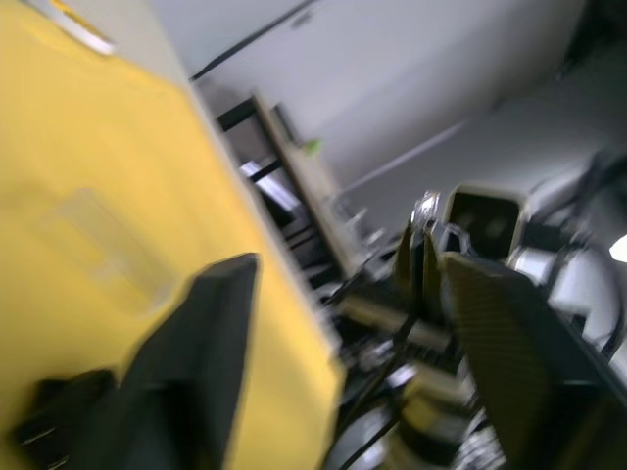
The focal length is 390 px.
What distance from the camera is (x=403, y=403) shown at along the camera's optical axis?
0.298 m

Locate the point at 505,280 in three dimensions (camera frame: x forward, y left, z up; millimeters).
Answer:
(76, -39, -9)

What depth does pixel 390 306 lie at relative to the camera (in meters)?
0.195

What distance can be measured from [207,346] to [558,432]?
0.057 m

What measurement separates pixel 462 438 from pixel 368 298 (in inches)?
6.62

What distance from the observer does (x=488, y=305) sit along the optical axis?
7.7cm

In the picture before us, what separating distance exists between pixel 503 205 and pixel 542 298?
146 millimetres

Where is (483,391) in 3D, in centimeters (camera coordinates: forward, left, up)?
(7.9, -3.6, -3.2)

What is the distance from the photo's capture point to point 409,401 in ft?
0.955

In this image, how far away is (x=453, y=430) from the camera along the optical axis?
0.285 metres

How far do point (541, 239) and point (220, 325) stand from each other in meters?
0.208

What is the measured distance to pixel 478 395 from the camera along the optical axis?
0.082m

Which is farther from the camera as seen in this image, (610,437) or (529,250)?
(529,250)

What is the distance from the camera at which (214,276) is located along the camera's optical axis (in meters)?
0.079

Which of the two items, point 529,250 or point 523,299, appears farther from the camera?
point 529,250

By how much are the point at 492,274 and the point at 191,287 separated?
6.1cm

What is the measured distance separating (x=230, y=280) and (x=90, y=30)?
478 millimetres

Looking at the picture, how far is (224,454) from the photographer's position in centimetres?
7.0

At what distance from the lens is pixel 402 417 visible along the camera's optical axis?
0.305 meters

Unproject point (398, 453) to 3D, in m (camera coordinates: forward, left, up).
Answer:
(0.315, -0.072, -0.180)
